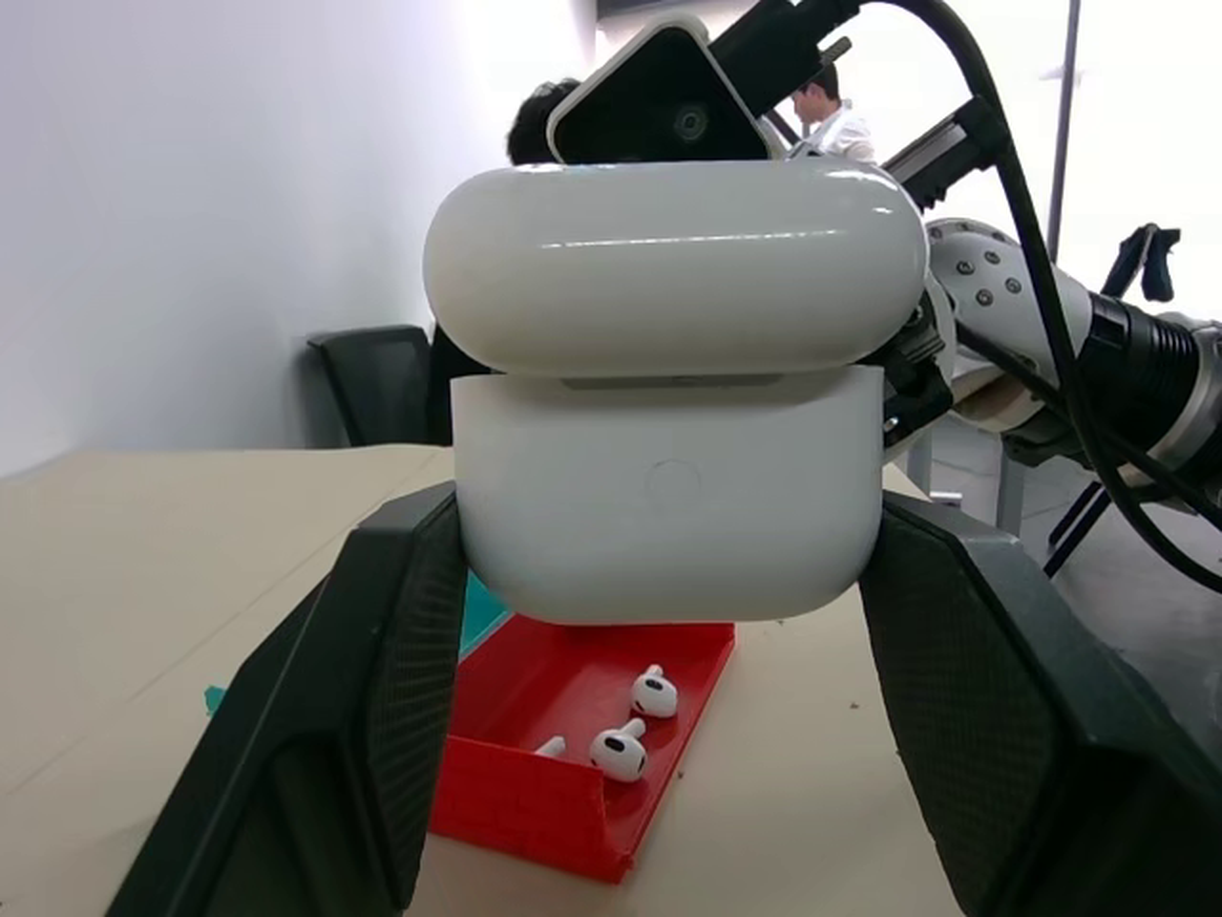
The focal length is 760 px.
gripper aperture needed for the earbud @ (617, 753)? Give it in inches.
Approx. 0.8 inches
